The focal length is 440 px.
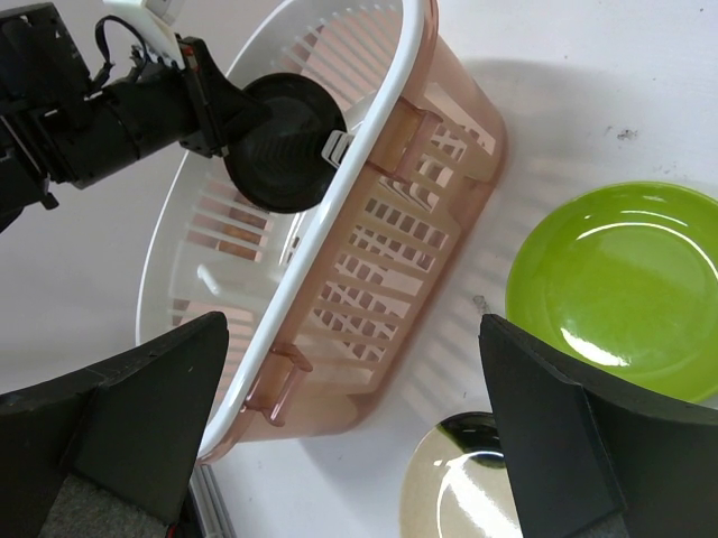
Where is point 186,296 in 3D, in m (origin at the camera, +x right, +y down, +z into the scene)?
(-0.211, 0.036, 0.509)

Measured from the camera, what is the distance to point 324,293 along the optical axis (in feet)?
0.96

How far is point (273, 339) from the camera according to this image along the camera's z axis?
10.94 inches

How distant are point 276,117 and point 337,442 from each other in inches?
13.23

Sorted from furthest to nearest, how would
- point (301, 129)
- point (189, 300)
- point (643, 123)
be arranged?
point (189, 300) > point (301, 129) > point (643, 123)

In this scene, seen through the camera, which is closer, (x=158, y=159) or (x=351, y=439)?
(x=351, y=439)

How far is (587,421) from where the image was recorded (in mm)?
75

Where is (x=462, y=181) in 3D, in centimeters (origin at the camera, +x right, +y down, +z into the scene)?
(7.4, -6.7, 34.7)

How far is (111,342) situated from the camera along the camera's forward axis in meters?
0.78

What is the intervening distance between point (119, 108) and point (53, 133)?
0.05 metres

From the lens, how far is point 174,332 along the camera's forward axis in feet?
0.39

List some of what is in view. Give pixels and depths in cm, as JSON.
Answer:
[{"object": "lime plate", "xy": [617, 280], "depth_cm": 28.9}]

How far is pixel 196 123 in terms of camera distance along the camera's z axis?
385mm

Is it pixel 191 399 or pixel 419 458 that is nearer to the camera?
pixel 191 399

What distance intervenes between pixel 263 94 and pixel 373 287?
9.96 inches

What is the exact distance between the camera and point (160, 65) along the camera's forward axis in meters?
0.35

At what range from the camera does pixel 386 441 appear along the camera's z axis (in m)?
0.39

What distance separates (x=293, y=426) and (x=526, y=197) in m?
0.26
